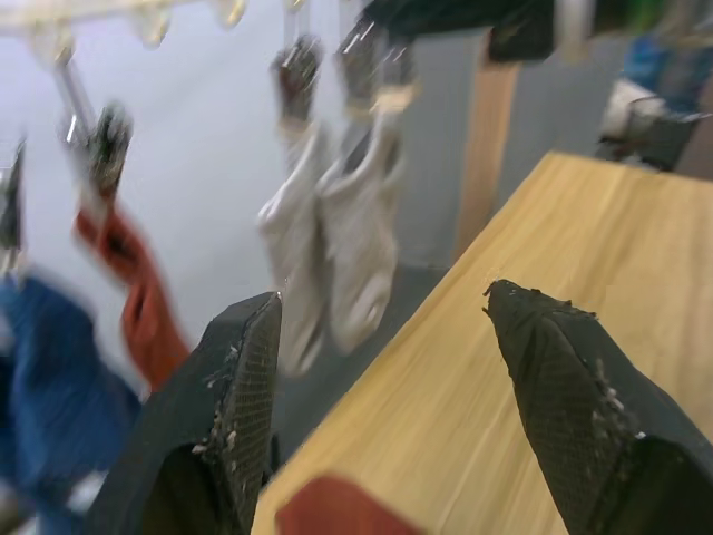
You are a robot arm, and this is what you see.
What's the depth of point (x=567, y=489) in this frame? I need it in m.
0.071 m
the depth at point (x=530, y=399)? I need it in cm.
8.3 cm
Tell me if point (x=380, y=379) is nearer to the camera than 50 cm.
yes
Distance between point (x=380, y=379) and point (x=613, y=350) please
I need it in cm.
28.4 cm
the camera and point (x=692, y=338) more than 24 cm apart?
yes
